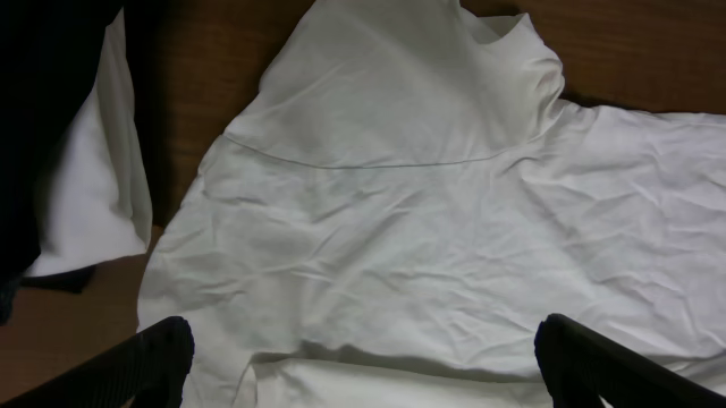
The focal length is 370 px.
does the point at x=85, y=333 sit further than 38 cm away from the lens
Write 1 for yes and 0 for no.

0

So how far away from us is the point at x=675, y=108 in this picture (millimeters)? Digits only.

269

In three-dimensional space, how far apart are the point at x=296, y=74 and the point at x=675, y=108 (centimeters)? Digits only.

27.5

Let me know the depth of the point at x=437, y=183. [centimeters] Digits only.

24.9

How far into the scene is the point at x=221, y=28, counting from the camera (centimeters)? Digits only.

22.1

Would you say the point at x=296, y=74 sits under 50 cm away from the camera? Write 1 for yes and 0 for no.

1

